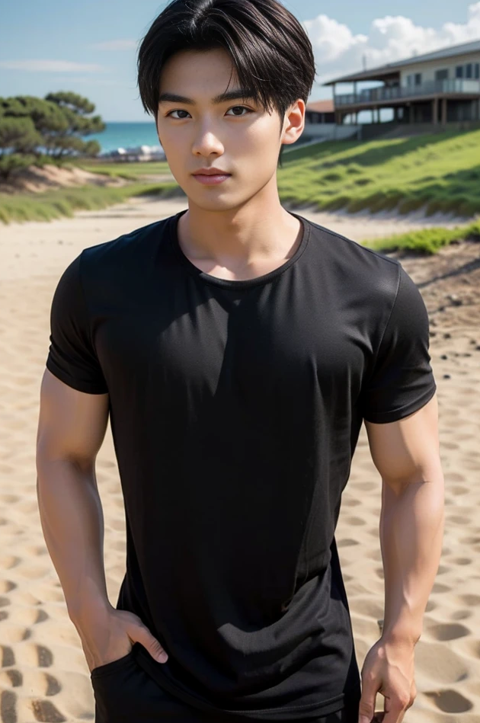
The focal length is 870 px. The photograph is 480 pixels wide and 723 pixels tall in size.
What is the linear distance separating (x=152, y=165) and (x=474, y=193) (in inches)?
1271

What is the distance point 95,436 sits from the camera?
152 centimetres

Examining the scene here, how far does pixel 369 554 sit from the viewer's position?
419cm

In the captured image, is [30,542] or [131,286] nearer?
[131,286]

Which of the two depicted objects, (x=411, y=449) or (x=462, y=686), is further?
(x=462, y=686)

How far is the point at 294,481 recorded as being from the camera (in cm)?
141

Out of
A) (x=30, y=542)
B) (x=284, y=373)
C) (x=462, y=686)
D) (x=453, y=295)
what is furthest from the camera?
(x=453, y=295)

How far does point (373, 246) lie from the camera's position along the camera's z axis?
13.2m

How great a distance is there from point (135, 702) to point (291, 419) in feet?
1.72

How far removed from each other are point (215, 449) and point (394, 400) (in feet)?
1.01

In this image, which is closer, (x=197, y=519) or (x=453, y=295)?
(x=197, y=519)

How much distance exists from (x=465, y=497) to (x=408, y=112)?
3752cm

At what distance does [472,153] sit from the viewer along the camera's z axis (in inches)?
1085

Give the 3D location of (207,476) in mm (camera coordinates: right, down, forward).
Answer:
(-52, 183, 1385)

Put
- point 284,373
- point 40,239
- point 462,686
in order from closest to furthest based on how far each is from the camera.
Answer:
point 284,373
point 462,686
point 40,239

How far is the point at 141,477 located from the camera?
56.0 inches

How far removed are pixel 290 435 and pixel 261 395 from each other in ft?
0.27

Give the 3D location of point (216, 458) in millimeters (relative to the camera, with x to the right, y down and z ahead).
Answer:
(-37, 153, 1379)

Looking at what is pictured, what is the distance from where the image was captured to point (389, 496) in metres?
1.52

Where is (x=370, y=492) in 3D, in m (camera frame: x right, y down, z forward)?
(0.76, 0.76, 5.08)

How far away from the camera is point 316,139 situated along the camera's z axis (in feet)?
154

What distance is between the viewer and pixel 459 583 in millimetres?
3896

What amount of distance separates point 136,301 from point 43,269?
12.2 metres
